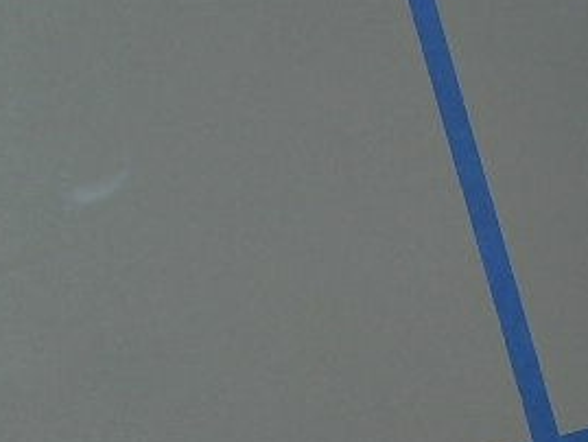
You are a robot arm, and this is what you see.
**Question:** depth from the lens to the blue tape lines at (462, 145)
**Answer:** 388 mm

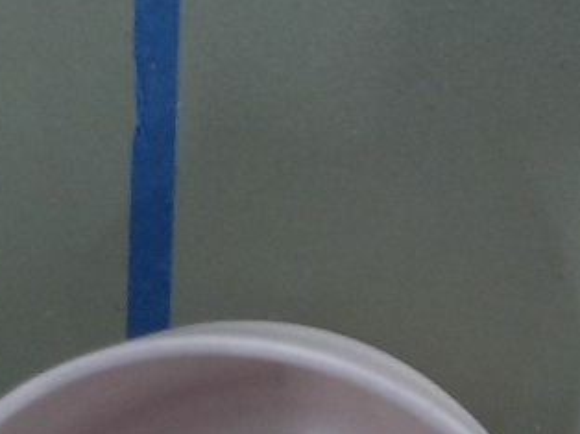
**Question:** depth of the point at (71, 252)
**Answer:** 203 mm

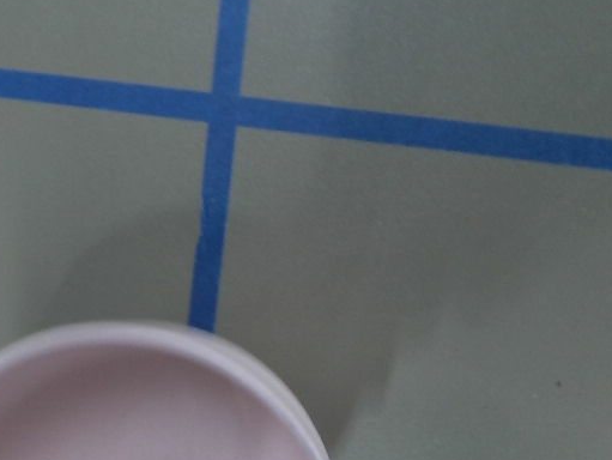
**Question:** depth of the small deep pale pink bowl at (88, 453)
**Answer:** 186 mm

